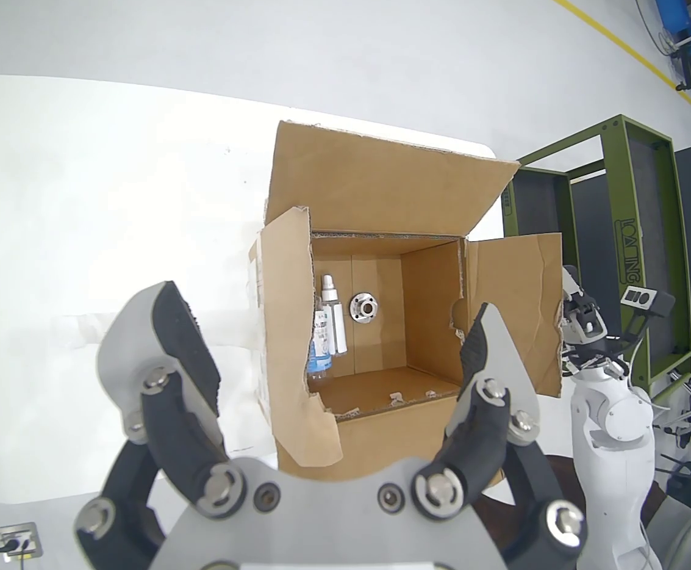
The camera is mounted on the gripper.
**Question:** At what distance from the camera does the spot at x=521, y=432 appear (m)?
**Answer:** 0.080 meters

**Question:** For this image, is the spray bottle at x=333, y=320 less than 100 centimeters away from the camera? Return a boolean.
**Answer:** True

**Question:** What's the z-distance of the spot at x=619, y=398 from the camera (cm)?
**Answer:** 43.0 centimeters

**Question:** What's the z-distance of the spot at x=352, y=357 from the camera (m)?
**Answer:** 0.534 meters

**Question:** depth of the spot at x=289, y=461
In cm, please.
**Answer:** 30.9 centimeters

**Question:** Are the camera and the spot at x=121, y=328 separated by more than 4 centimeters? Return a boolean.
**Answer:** True

